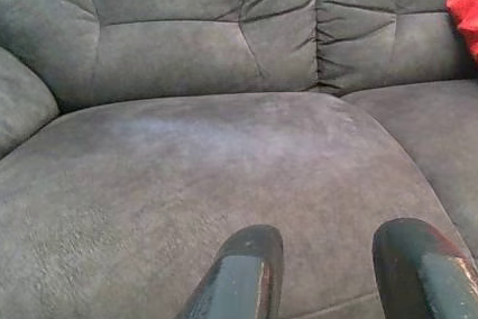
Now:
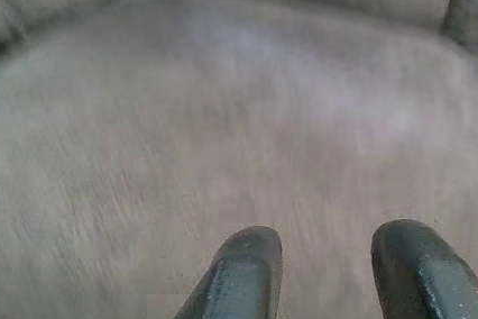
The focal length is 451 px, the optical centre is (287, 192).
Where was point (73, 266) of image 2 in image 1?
[48, 297]
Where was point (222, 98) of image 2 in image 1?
[140, 165]
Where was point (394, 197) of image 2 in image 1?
[278, 194]
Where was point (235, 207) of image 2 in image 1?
[161, 228]
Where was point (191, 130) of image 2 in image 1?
[120, 190]
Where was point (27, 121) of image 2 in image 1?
out of view
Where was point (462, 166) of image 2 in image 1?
[329, 165]
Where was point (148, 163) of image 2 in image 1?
[91, 217]
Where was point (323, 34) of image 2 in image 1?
[217, 111]
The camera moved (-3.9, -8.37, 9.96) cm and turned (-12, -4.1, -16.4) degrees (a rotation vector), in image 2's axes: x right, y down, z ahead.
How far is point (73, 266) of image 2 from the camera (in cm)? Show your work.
In image 1: (48, 297)
Lens distortion: small
With the camera's turn undone = (48, 297) rotated by (12, 4.1, 16.4) degrees = (84, 137)
Disparity in y = 137 - 266 = -129 px
Pixels from centre = 137 - 192 = -55 px
Depth = (focal length * move down - pixels from centre * move ahead) / disparity = (451 * (-8.37) - (-55) * 9.96) / (-129) = (-3774.87 - (-547.8)) / (-129) = -3227.07 / (-129) = 25.0 cm
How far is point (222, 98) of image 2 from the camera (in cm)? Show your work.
In image 1: (140, 165)
Lens distortion: small
With the camera's turn undone = (140, 165) rotated by (12, 4.1, 16.4) degrees = (196, 33)
Disparity in y = 33 - 98 = -65 px
Pixels from centre = 33 - 192 = -159 px
Depth = (focal length * move down - pixels from centre * move ahead) / disparity = (451 * (-8.37) - (-159) * 9.96) / (-65) = (-3774.87 - (-1583.64)) / (-65) = -2191.23 / (-65) = 33.7 cm
